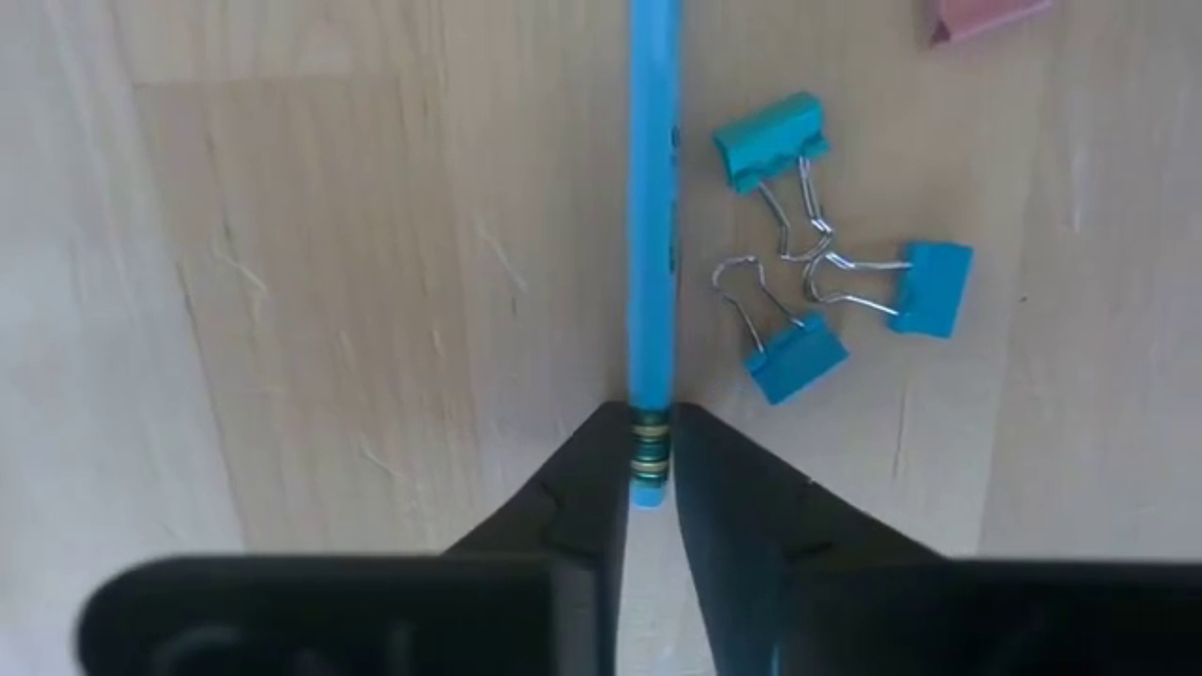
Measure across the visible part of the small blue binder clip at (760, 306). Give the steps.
True size ≈ 2.3 cm
Edge pixels: (729, 259), (811, 381)
Size in pixels = √((811 - 729)² + (381 - 259)²) = 147 px
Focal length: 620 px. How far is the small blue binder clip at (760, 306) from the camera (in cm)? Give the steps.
Depth = focal length × true size / size in pixels = 620 × 2.3 / 147 = 9.7 cm
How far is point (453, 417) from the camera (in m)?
0.103
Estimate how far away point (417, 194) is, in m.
0.092
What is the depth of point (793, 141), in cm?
8.6
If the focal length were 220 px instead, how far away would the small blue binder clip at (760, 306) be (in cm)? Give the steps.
Depth = focal length × true size / size in pixels = 220 × 2.3 / 147 = 3.4 cm
